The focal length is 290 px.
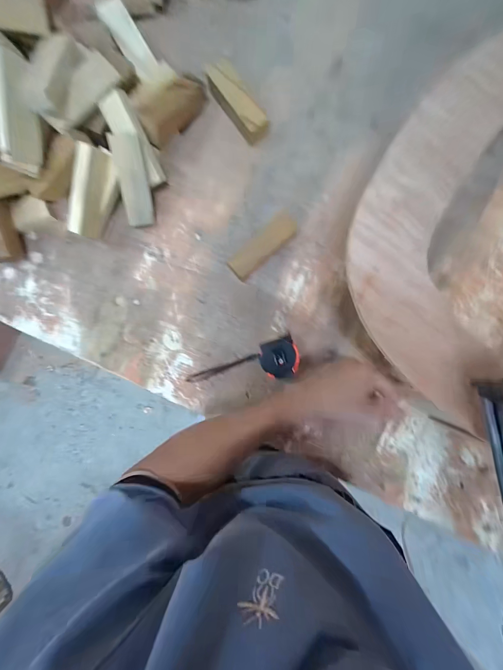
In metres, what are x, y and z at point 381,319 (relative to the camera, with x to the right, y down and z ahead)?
(0.167, -0.019, 0.368)

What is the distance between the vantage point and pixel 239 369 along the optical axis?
1.664 ft

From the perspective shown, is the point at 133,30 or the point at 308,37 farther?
the point at 308,37

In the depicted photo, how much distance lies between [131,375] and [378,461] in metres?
0.46

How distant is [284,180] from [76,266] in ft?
1.29

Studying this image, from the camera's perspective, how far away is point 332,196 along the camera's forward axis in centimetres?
50.4

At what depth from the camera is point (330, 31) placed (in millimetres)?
512

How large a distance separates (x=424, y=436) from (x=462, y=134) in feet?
1.50

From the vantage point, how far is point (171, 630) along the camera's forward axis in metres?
0.15

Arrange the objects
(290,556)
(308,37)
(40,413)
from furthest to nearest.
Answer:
(40,413) → (308,37) → (290,556)

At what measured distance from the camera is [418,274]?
1.205ft

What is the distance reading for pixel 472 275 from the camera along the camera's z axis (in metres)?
0.51

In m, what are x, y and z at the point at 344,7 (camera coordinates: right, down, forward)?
(0.162, -0.574, 0.501)

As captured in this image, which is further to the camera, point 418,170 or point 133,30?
point 133,30

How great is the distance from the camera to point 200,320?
50.5 centimetres

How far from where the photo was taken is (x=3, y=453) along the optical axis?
48.08 inches

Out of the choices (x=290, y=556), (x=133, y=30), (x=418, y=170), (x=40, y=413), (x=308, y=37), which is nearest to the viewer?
(x=290, y=556)

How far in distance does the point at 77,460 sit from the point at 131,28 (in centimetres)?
141.8

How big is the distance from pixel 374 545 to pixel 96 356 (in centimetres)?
47.2

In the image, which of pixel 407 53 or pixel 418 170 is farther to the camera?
pixel 407 53

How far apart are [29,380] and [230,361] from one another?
1231mm

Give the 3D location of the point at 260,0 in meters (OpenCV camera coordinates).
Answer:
(0.016, -0.599, 0.512)

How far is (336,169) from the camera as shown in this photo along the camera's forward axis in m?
0.51
